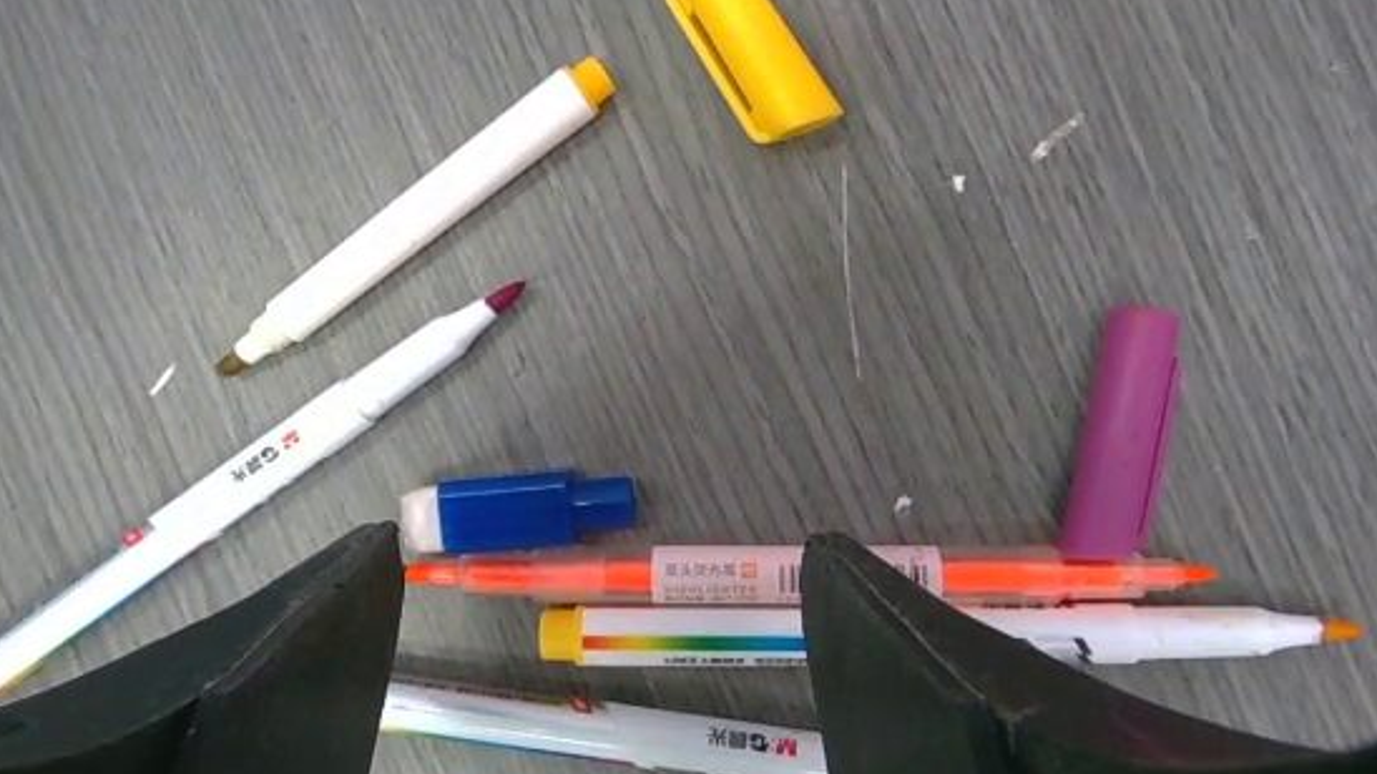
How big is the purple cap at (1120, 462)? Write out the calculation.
Real size ~ 4.1 cm
Opposite edges: (1099, 558), (1154, 307)
Size in pixels = sqrt((1154 - 1099)**2 + (558 - 307)**2) = 257 px
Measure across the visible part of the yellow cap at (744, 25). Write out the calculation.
Real size ~ 1.4 cm
Opposite edges: (699, 56), (772, 7)
Size in pixels = sqrt((772 - 699)**2 + (56 - 7)**2) = 88 px
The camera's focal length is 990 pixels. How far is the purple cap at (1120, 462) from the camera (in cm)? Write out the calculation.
Depth = focal length * real size / size in pixels = 990 * 4.1 / 257 = 15.8 cm
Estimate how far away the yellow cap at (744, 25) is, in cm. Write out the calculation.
Depth = focal length * real size / size in pixels = 990 * 1.4 / 88 = 15.8 cm
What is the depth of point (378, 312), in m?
0.181
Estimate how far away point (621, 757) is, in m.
0.172
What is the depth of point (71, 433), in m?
0.189
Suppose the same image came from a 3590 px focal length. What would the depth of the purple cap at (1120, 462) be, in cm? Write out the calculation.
Depth = focal length * real size / size in pixels = 3590 * 4.1 / 257 = 57.3 cm
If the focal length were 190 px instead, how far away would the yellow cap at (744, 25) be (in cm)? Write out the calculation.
Depth = focal length * real size / size in pixels = 190 * 1.4 / 88 = 3.0 cm
